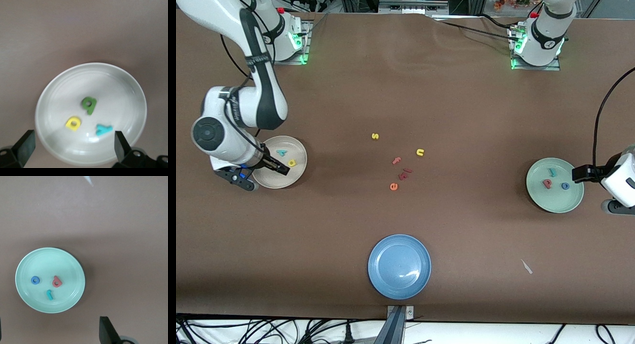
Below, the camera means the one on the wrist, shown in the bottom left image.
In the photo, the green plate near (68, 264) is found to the right of the gripper.
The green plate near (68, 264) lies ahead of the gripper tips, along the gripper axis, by 31.2cm.
